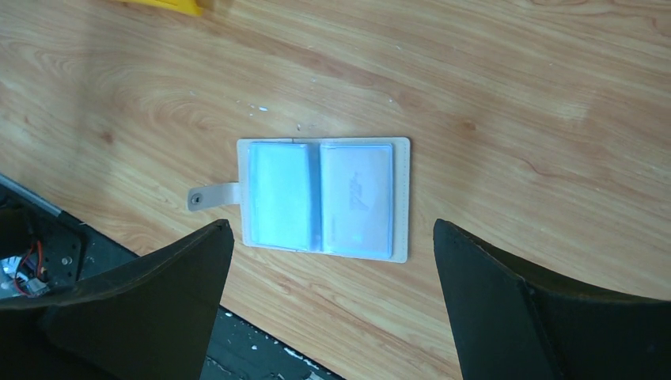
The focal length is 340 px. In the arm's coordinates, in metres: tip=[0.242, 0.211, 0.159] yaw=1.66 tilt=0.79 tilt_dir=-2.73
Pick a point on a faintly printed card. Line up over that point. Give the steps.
Faintly printed card: pixel (356, 198)
Where the gripper would land: (378, 187)
Error right in the image ≈ -0.019 m
Error up in the image ≈ -0.009 m
Image right, in the arm's axes = (cos(yaw), sin(yaw)) = (cos(1.66), sin(1.66)) = (-0.089, 0.996)
Image up, in the arm's axes = (-sin(yaw), cos(yaw)) = (-0.996, -0.089)
Move = error right * image right + error up * image up = -0.019 * (-0.089, 0.996) + (-0.009) * (-0.996, -0.089) = (0.011, -0.018) m
New position = tip + move = (0.242, 0.211) + (0.011, -0.018) = (0.253, 0.193) m
Distance to move = sqrt(0.011^2 + (-0.018)^2) = 0.021 m
Lined up before the move (within 0.02 m)? 0.021 >= 0.02, so no
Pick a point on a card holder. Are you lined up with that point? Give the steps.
Card holder: pixel (324, 198)
Where the gripper would land: (378, 187)
Error right in the image ≈ -0.047 m
Error up in the image ≈ -0.011 m
Image right, in the arm's axes = (cos(yaw), sin(yaw)) = (cos(1.66), sin(1.66)) = (-0.089, 0.996)
Image up, in the arm's axes = (-sin(yaw), cos(yaw)) = (-0.996, -0.089)
Move = error right * image right + error up * image up = -0.047 * (-0.089, 0.996) + (-0.011) * (-0.996, -0.089) = (0.015, -0.046) m
New position = tip + move = (0.242, 0.211) + (0.015, -0.046) = (0.257, 0.165) m
Distance to move = sqrt(0.015^2 + (-0.046)^2) = 0.048 m
Lined up (within 0.02 m)? 0.048 >= 0.02, so no
